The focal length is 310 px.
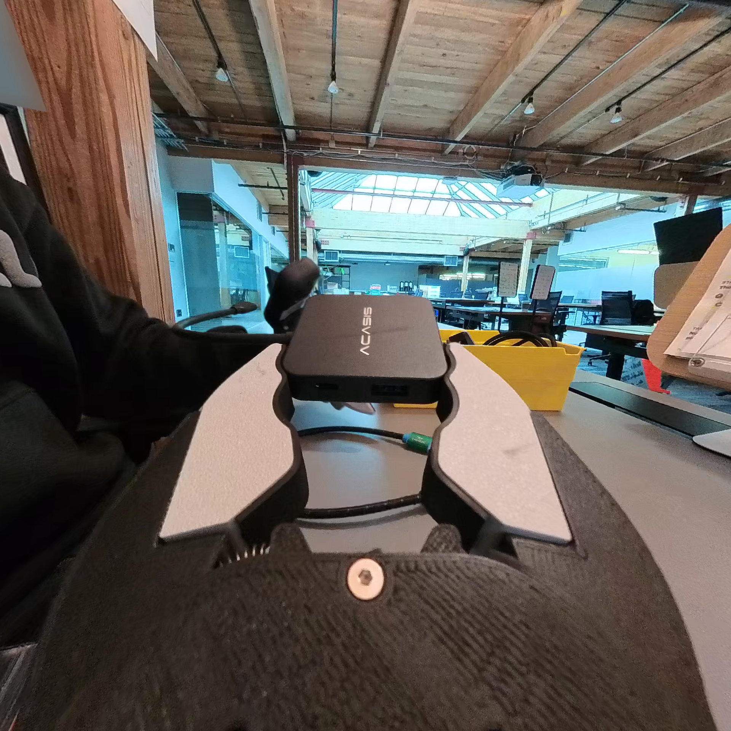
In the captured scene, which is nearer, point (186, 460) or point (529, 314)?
point (186, 460)

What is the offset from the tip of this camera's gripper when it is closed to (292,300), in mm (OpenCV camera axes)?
(-77, -60, 178)

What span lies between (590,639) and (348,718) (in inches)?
1.38

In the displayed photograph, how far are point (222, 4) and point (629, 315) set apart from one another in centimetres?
540.9

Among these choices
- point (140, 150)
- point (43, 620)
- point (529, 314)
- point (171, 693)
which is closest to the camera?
point (171, 693)

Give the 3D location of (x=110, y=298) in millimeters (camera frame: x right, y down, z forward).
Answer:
(-341, -90, 411)

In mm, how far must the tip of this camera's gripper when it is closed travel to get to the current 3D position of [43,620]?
285

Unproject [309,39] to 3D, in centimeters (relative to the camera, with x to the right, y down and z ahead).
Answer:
(-57.6, -337.1, 316.7)

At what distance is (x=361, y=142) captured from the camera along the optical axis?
16.197 feet

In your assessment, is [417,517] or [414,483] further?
[414,483]

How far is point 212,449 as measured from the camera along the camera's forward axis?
77 mm

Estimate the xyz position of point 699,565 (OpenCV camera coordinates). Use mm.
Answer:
(223, 133, 204)

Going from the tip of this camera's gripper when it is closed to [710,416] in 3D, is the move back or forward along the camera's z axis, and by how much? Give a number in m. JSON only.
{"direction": "forward", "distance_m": 0.332}

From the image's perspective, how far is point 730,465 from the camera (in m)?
0.34

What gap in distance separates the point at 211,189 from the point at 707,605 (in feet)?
20.02

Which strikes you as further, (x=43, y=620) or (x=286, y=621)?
(x=43, y=620)

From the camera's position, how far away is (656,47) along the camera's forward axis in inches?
115.66

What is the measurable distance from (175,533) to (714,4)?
4.24 metres

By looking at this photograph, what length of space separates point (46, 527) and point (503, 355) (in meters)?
0.51

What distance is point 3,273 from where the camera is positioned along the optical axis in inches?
9.80

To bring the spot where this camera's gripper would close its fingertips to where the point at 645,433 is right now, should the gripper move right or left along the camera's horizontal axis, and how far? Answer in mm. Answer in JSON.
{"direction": "right", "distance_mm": 377}

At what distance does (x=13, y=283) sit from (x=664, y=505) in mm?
582

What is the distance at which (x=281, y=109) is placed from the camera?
394.3cm

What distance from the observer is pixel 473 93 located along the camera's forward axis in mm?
3932

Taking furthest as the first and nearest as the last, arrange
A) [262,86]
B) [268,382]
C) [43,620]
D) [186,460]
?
1. [262,86]
2. [43,620]
3. [268,382]
4. [186,460]

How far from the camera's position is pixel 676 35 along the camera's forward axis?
277.6 cm

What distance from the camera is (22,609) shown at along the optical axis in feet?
0.67
